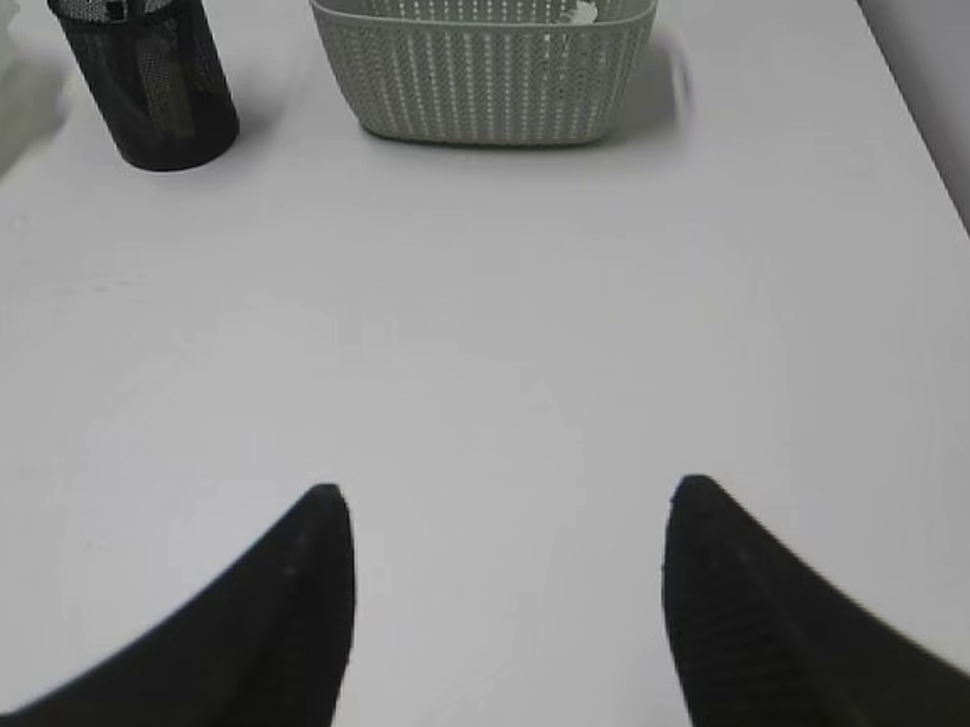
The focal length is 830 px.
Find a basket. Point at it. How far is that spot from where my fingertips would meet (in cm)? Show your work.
Where the fingertips would meet: at (515, 547), depth ≈ 12.1 cm
Basket: at (442, 71), depth ≈ 46.5 cm
Ahead = object depth - fingertip depth = 46.5 - 12.1 = 34.4 cm
Right of the fingertips ≈ -4.4 cm
Down from the fingertips ≈ -19.4 cm
Straight-line distance = √(ahead² + right² + down²) = √(34.4² + (-4.4)² + (-19.4)²) = 39.7 cm
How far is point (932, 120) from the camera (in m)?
0.55
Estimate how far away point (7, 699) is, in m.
0.32
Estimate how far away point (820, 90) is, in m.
0.55
